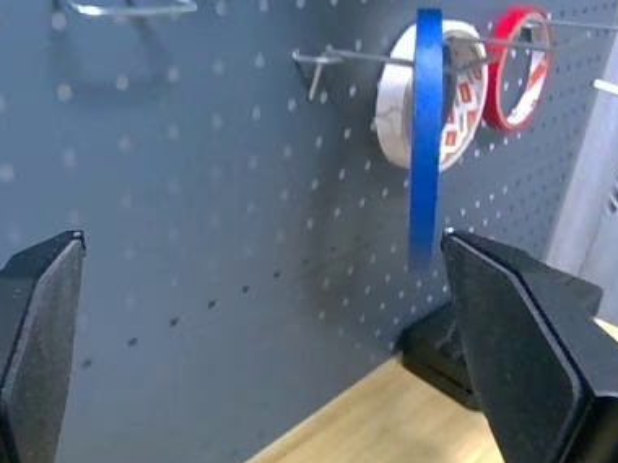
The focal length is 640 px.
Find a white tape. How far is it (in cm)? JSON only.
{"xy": [394, 119], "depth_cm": 37.0}
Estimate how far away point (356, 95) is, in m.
0.357
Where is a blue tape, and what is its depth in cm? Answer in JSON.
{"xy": [430, 18], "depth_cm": 27.9}
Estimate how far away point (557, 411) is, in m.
0.088
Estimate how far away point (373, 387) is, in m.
0.493
